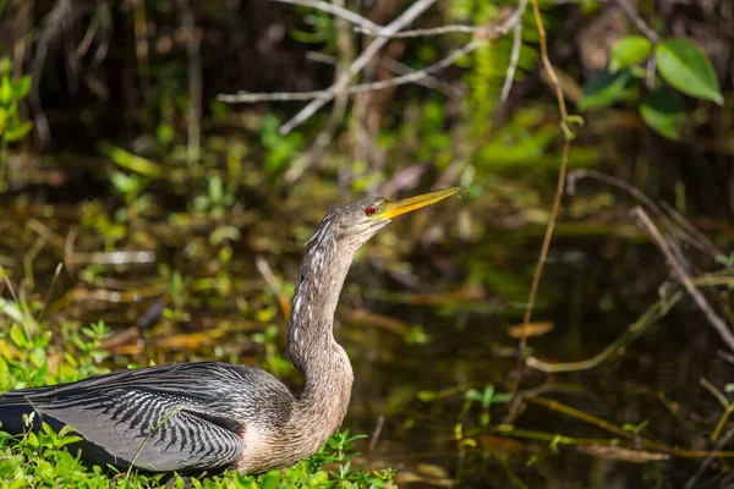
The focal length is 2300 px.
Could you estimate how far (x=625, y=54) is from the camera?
11.3 m

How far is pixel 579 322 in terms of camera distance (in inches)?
577

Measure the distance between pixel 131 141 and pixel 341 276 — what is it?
11534 mm

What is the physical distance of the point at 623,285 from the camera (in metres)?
15.8

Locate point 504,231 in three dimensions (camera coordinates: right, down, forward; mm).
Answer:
(1052, -98, 17594)

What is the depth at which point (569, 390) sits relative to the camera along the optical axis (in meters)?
12.9

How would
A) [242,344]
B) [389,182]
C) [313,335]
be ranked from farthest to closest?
[389,182]
[242,344]
[313,335]

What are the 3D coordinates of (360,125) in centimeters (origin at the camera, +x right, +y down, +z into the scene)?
(-5, -90, 1739)

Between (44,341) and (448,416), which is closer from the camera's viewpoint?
(44,341)

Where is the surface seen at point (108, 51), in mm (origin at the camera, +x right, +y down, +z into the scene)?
(-2307, -1718, 20531)

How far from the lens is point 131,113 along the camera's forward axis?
2119cm

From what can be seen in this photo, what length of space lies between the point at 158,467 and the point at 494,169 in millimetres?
11864

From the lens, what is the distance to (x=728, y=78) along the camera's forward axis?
72.0 ft

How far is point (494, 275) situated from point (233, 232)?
1933 millimetres

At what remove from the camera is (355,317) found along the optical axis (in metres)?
14.5

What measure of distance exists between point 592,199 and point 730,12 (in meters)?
1.93

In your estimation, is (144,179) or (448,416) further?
(144,179)

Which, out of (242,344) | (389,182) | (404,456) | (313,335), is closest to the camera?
(313,335)

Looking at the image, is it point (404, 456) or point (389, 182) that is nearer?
point (404, 456)

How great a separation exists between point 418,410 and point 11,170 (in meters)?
7.07

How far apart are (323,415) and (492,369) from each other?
4955 mm

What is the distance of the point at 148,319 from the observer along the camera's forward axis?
13281mm

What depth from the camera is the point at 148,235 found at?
54.2ft
